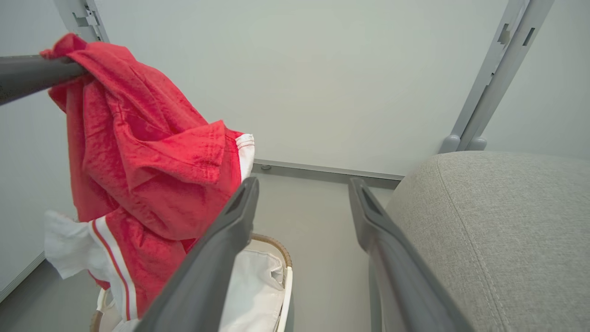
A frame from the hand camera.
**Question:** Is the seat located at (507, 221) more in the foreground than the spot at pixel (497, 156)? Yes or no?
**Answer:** yes

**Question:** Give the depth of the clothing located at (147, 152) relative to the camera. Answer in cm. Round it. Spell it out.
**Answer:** sixteen centimetres

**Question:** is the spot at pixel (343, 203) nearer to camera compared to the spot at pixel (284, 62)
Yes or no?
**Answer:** no

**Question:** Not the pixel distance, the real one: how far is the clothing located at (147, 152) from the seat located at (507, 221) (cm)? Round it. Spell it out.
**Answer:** thirty-six centimetres

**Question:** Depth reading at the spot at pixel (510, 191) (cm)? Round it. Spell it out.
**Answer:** twenty-seven centimetres

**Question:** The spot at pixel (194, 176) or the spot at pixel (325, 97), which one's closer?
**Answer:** the spot at pixel (194, 176)

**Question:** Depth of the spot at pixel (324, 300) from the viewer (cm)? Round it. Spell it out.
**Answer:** fifty centimetres

